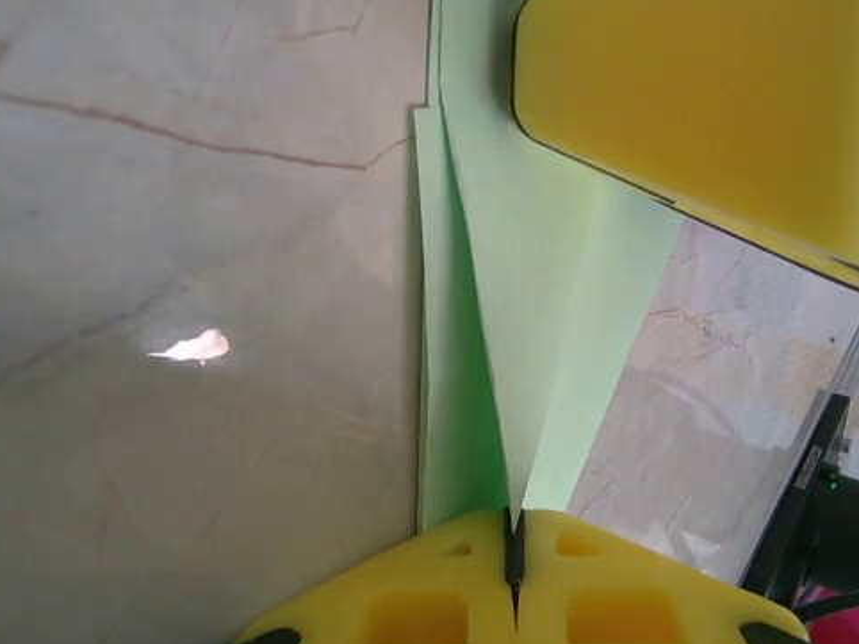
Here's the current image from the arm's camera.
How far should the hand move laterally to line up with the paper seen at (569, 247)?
0.008m right.
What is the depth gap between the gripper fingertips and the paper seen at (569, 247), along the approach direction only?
Roughly 0.025m.
